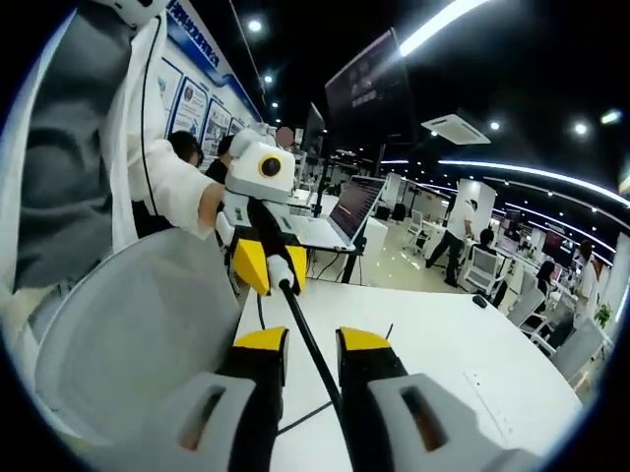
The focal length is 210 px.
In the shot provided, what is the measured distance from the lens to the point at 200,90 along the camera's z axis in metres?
1.72

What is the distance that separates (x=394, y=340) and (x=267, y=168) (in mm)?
517

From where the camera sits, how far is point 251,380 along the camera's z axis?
62mm

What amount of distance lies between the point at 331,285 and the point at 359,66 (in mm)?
804

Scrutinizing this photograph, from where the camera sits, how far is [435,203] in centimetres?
505.8

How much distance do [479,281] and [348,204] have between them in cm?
251.8

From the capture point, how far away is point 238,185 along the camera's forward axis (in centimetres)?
21.9

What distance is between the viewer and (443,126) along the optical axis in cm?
255.5

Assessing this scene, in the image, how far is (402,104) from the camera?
0.44 metres

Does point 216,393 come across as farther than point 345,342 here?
No

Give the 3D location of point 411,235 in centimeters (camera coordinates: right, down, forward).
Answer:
(228.5, -3.8, 448.7)

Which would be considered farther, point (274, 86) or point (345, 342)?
point (274, 86)

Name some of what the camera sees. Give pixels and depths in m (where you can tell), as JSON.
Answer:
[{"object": "cable", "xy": [304, 328]}, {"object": "gland", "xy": [279, 269], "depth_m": 0.162}]

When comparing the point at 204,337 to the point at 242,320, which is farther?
the point at 242,320

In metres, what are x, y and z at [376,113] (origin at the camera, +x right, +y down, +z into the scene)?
(0.199, -0.398, 0.559)

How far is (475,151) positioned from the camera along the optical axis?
10.867 ft

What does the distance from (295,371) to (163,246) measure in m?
0.33

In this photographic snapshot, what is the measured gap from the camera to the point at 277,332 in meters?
0.10
